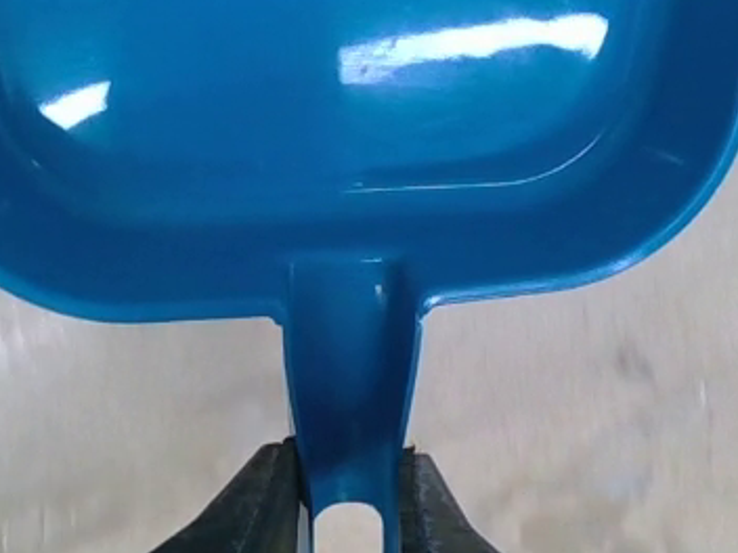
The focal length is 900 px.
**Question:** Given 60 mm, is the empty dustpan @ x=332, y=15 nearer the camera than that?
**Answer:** no

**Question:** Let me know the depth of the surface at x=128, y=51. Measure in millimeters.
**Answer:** 117 mm

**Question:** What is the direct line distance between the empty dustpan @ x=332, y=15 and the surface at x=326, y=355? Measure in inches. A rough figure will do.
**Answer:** 2 in

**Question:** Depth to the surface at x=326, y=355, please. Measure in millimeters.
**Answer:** 125 mm

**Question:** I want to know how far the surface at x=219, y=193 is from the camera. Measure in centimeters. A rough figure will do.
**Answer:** 12 cm

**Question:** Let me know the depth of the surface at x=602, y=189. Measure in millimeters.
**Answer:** 135 mm

